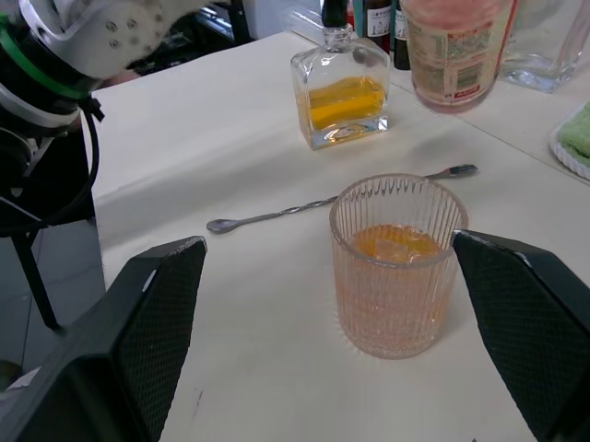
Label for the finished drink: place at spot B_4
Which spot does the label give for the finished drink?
The label gives spot B_4.
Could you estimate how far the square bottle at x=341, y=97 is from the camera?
374 mm.
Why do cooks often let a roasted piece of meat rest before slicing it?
Resting helps the meat hold on to more of its juices when it is cut.
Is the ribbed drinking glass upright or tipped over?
The ribbed glass is standing upright.
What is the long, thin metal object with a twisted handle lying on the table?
It looks like a bar spoon or stirrer.
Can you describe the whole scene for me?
A ribbed drinking glass stands on a white table between two dark gripper fingers, with a long twisted metal stirrer lying behind it. Farther back are several bottles and containers, including a clear one with amber liquid. Part of a robot arm is visible at the upper left.
